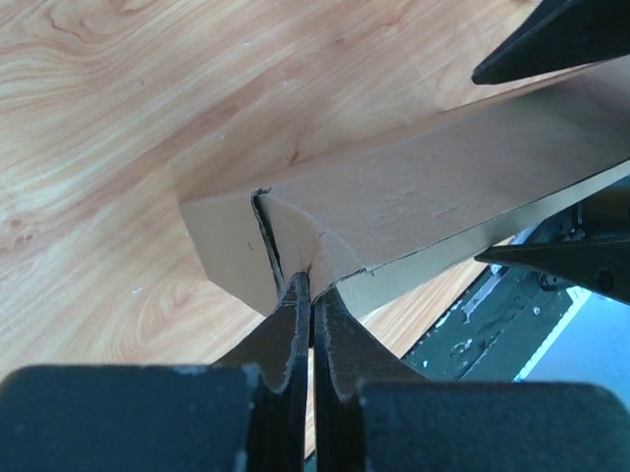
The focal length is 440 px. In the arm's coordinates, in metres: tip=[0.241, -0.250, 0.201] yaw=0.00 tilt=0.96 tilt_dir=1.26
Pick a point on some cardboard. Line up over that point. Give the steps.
Cardboard: pixel (388, 209)
Going straight down, the gripper lands at: (207, 255)
Error right in the picture ≈ 0.025 m
Error up in the picture ≈ 0.025 m
Picture right, in the arm's axes = (cos(yaw), sin(yaw)) = (cos(0.00), sin(0.00)) = (1.000, 0.000)
Picture up, in the arm's axes = (-sin(yaw), cos(yaw)) = (0.000, 1.000)
Move = error right × picture right + error up × picture up = 0.025 × (1.000, 0.000) + 0.025 × (0.000, 1.000) = (0.025, 0.025) m
Goal = tip + move = (0.241, -0.250) + (0.025, 0.025) = (0.266, -0.225) m
Length of the move = √(0.025² + 0.025²) = 0.035 m
Lined up before moving (within 0.02 m)? 0.035 ≥ 0.02, so no
